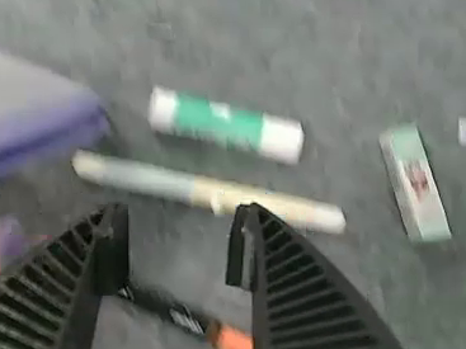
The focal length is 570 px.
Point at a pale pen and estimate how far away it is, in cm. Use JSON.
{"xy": [208, 190], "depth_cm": 30.9}
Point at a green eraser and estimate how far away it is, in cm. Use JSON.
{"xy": [414, 182], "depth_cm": 30.8}
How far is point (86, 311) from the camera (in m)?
0.106
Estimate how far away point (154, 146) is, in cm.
31.9
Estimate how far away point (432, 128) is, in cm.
31.9
